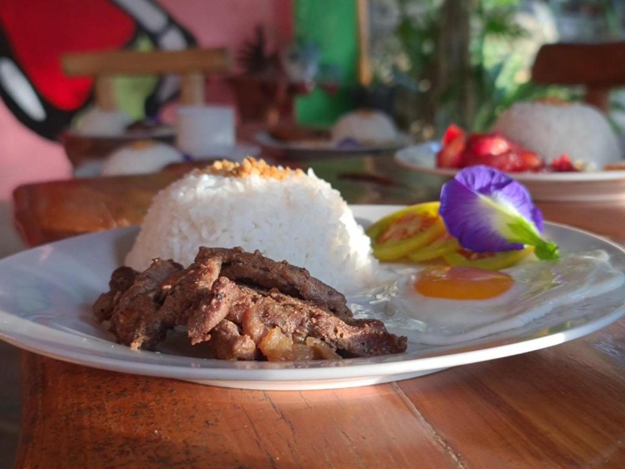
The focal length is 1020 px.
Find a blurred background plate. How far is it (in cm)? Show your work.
Position in the image: (319, 147)
Edges: (254, 139), (403, 146)
Size in the image = sqrt((403 - 254)^2 + (146 - 139)^2) = 149 px
Physical size ≈ 23.4 cm
Depth = focal length * physical size / size in the image = 1020 * 23.4 / 149 = 160.2 cm
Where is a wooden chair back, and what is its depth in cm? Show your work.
Position in the image: (148, 66)
Edges: (64, 71), (229, 67)
Size in the image = sqrt((229 - 64)^2 + (71 - 67)^2) = 165 px
Physical size ≈ 33.8 cm
Depth = focal length * physical size / size in the image = 1020 * 33.8 / 165 = 208.9 cm
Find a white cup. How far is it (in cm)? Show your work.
Position in the image: (205, 129)
Edges: (177, 133), (234, 126)
Size in the image = sqrt((234 - 177)^2 + (133 - 126)^2) = 57 px
Physical size ≈ 9.5 cm
Depth = focal length * physical size / size in the image = 1020 * 9.5 / 57 = 170.0 cm
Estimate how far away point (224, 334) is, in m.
0.73
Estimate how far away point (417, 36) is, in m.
2.83
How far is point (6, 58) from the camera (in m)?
2.60
